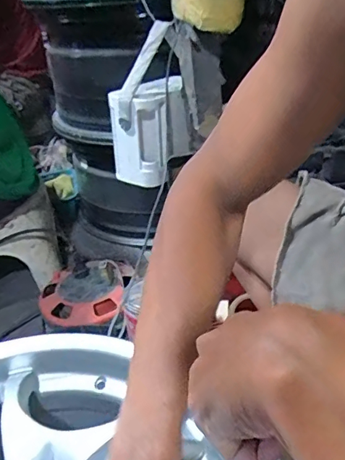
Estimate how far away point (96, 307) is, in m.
0.90
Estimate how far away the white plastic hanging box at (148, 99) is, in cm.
81.2
